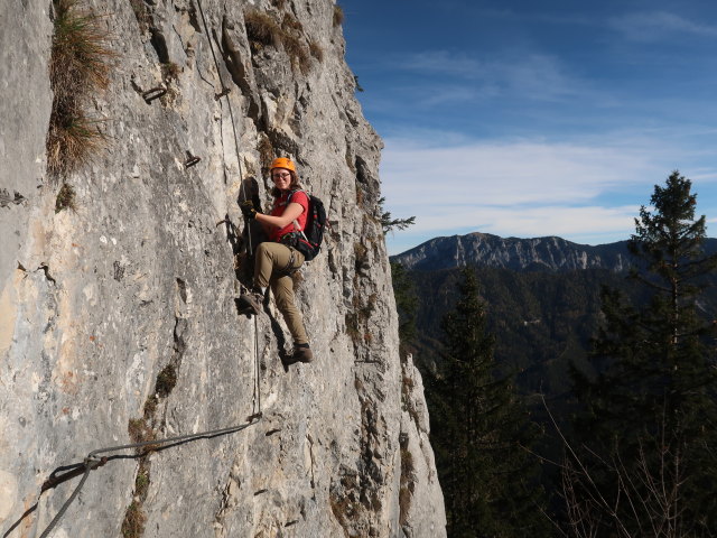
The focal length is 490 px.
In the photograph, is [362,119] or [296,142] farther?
[362,119]

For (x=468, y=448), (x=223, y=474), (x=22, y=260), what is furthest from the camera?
(x=468, y=448)

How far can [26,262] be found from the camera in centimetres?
365

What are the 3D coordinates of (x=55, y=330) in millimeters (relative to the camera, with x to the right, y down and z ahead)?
(-2450, 494, 3938)

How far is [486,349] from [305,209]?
2048 cm

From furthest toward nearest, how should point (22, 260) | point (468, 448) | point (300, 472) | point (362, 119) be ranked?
point (468, 448) → point (362, 119) → point (300, 472) → point (22, 260)

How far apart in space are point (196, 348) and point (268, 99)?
484 cm

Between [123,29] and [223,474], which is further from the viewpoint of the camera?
[223,474]

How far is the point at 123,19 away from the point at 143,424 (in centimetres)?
431

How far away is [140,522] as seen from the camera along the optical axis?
196 inches

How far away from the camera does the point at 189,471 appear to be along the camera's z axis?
582 centimetres

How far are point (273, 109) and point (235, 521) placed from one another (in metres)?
6.76

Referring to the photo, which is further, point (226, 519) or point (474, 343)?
point (474, 343)

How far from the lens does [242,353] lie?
7.06 meters

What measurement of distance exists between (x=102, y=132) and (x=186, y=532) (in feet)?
15.1

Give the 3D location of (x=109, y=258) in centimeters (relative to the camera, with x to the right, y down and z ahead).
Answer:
(-236, -10, 462)

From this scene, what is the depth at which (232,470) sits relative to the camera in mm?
6832

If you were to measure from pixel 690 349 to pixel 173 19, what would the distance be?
21356 millimetres

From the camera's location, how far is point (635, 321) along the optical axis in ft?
70.3

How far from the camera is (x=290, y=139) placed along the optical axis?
913 cm

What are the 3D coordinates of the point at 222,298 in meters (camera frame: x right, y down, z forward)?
(-1.85, 0.40, 6.63)

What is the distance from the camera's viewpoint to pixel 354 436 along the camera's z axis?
11.0 m

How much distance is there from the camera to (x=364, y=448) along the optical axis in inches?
438
